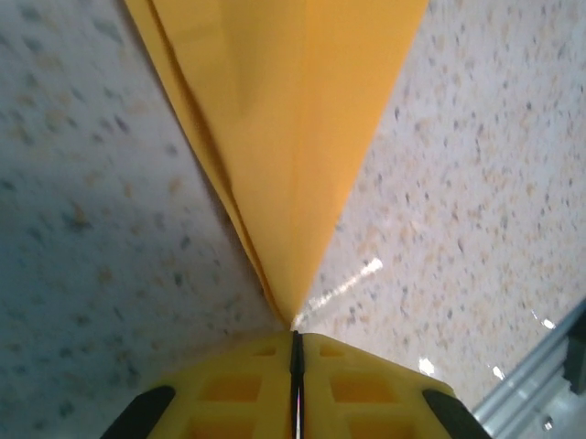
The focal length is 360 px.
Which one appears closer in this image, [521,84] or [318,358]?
[318,358]

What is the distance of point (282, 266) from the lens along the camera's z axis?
0.287 feet

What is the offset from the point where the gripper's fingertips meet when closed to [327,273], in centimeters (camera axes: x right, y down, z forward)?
(0.8, -1.9, 0.5)

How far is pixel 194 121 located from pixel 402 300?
8.9cm

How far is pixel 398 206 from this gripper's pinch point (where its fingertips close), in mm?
49

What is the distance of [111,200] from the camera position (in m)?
0.064

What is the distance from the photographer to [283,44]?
7.0 cm

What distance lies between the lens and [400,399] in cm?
6.0

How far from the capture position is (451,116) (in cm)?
10.3

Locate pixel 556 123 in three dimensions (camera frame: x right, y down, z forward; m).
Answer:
(0.100, -0.037, 0.134)

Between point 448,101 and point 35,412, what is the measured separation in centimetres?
12.2

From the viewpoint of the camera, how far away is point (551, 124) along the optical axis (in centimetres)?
13.3

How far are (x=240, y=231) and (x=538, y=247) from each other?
0.491ft

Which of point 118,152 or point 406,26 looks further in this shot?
point 406,26

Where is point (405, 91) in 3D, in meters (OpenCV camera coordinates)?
(0.029, -0.033, 0.091)

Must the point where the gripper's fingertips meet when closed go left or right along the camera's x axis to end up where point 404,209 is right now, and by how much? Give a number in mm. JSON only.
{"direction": "right", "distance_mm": 32}

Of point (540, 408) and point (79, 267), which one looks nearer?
point (79, 267)

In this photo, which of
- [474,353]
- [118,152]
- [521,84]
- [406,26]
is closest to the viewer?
[118,152]

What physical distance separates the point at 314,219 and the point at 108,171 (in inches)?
1.86

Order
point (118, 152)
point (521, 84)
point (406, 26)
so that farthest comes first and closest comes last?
1. point (521, 84)
2. point (406, 26)
3. point (118, 152)

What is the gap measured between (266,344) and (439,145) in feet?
0.243

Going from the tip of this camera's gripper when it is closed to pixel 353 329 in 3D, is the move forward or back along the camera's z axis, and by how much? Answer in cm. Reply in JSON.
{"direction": "forward", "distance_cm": 1.8}

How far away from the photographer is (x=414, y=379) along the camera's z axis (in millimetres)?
66

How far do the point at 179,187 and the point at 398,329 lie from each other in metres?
0.092

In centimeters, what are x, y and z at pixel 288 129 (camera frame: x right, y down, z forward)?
(-0.1, -1.9, 7.7)

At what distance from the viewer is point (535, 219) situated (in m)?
0.151

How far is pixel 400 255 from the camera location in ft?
0.365
